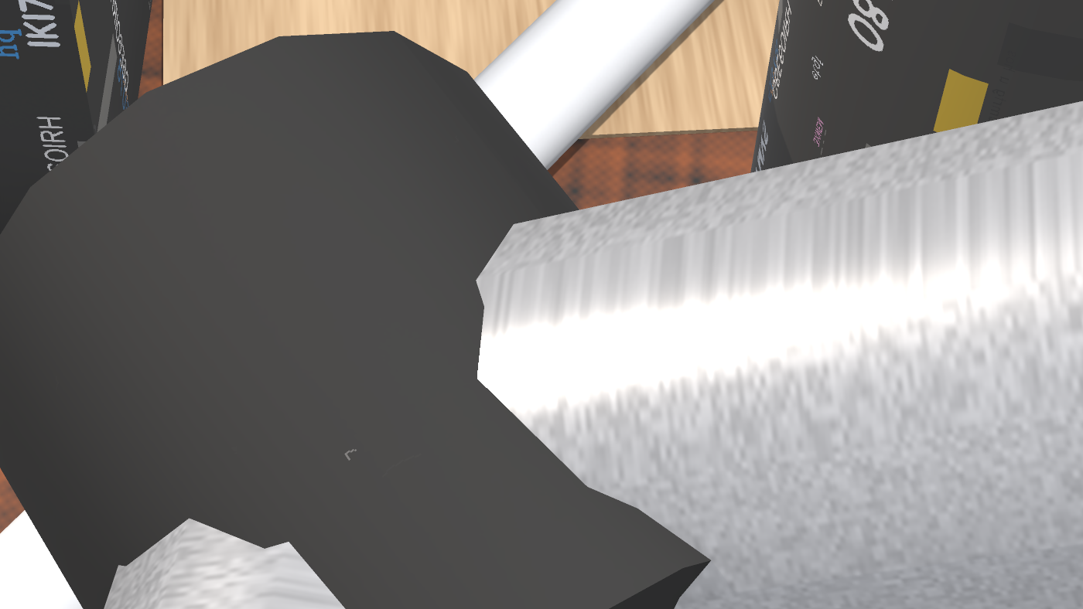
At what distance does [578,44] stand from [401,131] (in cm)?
19.8

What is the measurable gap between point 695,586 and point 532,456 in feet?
0.080

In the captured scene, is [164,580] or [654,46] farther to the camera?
[654,46]

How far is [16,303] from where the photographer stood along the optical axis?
30.9 cm

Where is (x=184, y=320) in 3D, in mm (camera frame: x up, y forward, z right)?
(-2, 292, -45)

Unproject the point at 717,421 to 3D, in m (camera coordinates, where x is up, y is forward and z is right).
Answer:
(-0.013, 0.268, 0.020)

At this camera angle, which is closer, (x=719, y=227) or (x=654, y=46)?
(x=719, y=227)

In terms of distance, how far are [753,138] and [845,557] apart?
0.875 feet

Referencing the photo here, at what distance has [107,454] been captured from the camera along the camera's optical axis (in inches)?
11.64

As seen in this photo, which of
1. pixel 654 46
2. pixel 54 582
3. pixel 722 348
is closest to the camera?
pixel 722 348

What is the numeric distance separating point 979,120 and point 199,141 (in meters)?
0.137

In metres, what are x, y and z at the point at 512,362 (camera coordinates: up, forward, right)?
(-0.007, 0.281, -0.003)

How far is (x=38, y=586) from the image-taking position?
422 millimetres

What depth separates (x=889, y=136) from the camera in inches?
15.42

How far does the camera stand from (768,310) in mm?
269

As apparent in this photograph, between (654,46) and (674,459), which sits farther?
(654,46)

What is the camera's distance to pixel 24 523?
430mm

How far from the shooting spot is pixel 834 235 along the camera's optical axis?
10.66 inches

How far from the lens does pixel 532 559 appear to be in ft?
0.879

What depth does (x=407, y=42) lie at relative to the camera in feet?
1.075

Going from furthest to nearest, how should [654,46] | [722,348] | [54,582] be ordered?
1. [654,46]
2. [54,582]
3. [722,348]

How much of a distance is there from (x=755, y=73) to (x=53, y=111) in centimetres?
16.2

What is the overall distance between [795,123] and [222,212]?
0.486 ft
